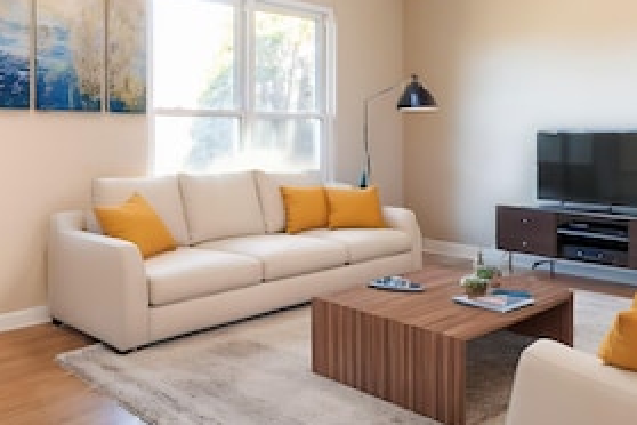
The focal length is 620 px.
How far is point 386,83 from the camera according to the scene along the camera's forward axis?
606cm

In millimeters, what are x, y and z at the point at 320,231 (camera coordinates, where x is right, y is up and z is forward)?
(-3, -116, 4582)

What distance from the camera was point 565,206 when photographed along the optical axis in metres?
5.15

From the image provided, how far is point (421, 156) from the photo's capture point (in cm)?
619

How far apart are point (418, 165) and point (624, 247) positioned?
207cm

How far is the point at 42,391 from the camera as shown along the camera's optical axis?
2.76 m

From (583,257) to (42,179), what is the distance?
383 centimetres

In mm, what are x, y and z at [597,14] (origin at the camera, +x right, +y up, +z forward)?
(2173, 1580, 4948)

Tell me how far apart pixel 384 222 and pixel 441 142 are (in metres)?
1.56

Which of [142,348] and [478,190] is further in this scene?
[478,190]

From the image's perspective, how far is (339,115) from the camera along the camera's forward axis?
559 centimetres

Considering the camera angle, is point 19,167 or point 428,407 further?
point 19,167

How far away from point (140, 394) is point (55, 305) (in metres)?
1.25

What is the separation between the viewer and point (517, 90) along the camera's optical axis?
17.9 feet

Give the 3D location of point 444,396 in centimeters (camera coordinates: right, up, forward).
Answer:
(47, -69, 257)

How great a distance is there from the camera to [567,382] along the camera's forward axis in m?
1.68

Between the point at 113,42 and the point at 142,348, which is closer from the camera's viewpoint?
the point at 142,348

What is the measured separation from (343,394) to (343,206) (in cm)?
204

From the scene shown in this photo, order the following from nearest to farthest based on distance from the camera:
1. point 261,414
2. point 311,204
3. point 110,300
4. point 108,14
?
point 261,414 → point 110,300 → point 108,14 → point 311,204

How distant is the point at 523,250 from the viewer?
5140mm

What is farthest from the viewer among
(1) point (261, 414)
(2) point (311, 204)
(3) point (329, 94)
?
(3) point (329, 94)

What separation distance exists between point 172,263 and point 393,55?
3.61 meters
